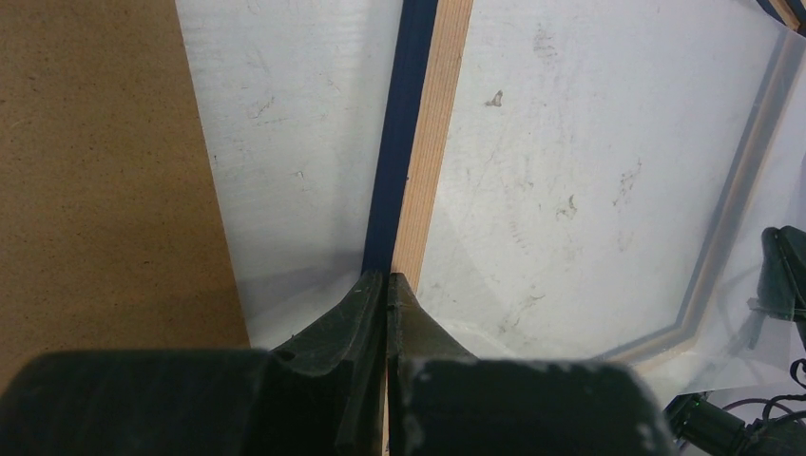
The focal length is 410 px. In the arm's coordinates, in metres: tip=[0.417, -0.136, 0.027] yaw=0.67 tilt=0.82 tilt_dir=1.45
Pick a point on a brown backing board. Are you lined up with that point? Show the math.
Brown backing board: pixel (119, 280)
Where the gripper would land, going straight down: (362, 265)
Gap right in the picture ≈ -0.078 m
Gap up in the picture ≈ 0.017 m (measured parallel to the ground, though from here the point appears below the landing spot)
Picture right, in the arm's axes = (cos(yaw), sin(yaw)) = (cos(0.67), sin(0.67)) = (0.784, 0.621)
Picture up, in the arm's axes = (-sin(yaw), cos(yaw)) = (-0.621, 0.784)
Move = gap right * picture right + gap up * picture up = -0.078 * (0.784, 0.621) + 0.017 * (-0.621, 0.784) = (-0.072, -0.035) m
New position = tip + move = (0.417, -0.136) + (-0.072, -0.035) = (0.345, -0.171) m
Length of the move = sqrt((-0.072)^2 + (-0.035)^2) = 0.080 m
Lined up (within 0.02 m)? 0.080 >= 0.02, so no
